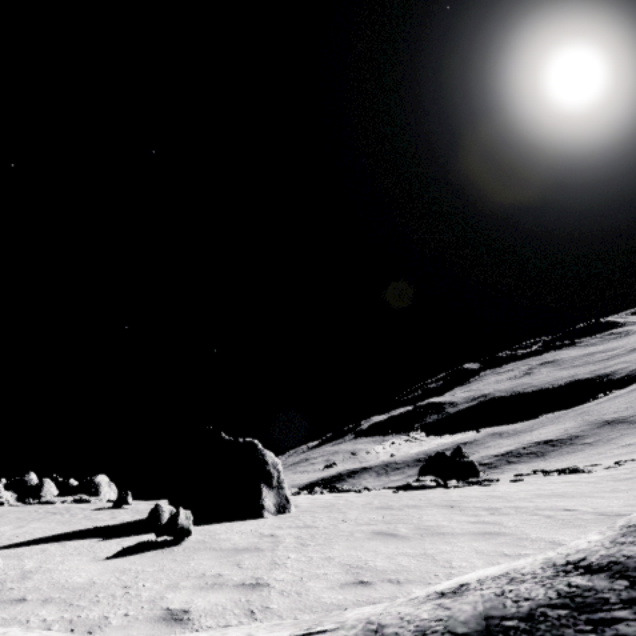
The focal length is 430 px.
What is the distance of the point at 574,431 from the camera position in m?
58.3

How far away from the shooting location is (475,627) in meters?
1.94

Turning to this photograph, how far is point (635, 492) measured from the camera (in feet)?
31.9

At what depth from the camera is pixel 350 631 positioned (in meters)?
2.21

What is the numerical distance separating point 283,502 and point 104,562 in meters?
5.76

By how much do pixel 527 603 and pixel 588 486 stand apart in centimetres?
1303

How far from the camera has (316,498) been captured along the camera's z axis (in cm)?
1740

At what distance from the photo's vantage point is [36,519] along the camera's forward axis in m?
12.8

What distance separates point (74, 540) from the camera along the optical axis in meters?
9.00

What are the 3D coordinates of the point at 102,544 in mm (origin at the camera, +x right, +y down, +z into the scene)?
(-4246, 4552, 8474)

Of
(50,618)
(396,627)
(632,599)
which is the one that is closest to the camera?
(632,599)

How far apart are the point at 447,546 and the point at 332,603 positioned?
273 centimetres

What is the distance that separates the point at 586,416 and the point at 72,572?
78.2 m

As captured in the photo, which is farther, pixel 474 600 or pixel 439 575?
pixel 439 575

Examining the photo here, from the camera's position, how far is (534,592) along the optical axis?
203cm

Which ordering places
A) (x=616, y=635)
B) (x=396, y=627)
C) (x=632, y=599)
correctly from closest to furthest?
1. (x=616, y=635)
2. (x=632, y=599)
3. (x=396, y=627)

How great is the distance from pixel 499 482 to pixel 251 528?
14.0 meters

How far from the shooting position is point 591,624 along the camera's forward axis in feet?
5.56

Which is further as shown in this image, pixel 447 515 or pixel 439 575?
pixel 447 515

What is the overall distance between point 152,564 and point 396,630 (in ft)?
19.8

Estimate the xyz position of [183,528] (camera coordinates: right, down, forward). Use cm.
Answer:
(-260, 416, 823)

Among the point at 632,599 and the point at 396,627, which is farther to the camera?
the point at 396,627

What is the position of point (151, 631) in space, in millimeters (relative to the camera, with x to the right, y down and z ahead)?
(-1679, 3205, 4221)
